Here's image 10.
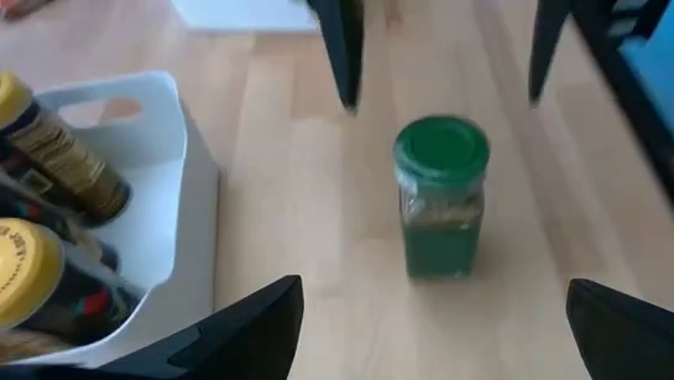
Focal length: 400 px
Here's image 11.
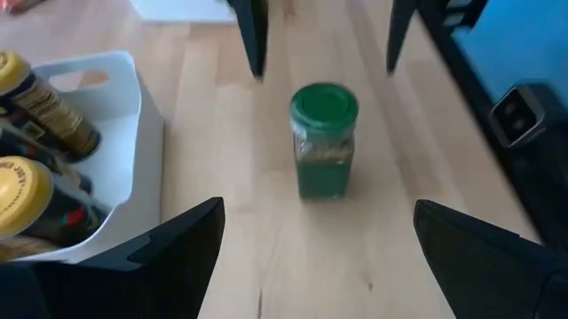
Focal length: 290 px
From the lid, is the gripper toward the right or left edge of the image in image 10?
right

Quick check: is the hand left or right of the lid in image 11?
right

